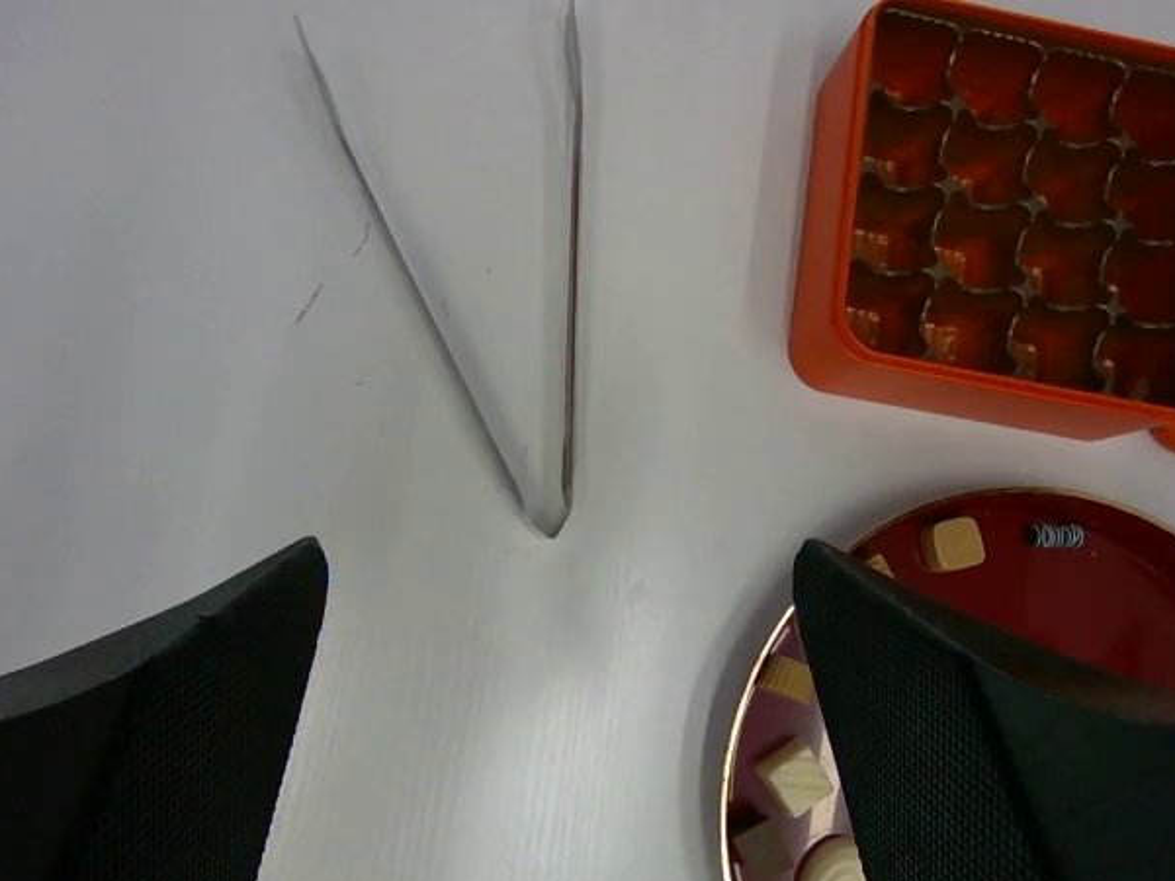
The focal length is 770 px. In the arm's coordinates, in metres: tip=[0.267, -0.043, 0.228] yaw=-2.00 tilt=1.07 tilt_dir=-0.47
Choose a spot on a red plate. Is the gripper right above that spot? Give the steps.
Red plate: pixel (1111, 604)
Where the gripper would land: (524, 597)
Error right in the image ≈ 0.292 m
Error up in the image ≈ -0.005 m
Image right, in the arm's axes = (cos(yaw), sin(yaw)) = (cos(-2.00), sin(-2.00)) = (-0.416, -0.909)
Image up, in the arm's axes = (-sin(yaw), cos(yaw)) = (0.909, -0.416)
Move = error right * image right + error up * image up = 0.292 * (-0.416, -0.909) + (-0.005) * (0.909, -0.416) = (-0.126, -0.263) m
New position = tip + move = (0.267, -0.043) + (-0.126, -0.263) = (0.141, -0.306) m
Distance to move = sqrt((-0.126)^2 + (-0.263)^2) = 0.292 m
Lined up (within 0.02 m)? 0.292 >= 0.02, so no
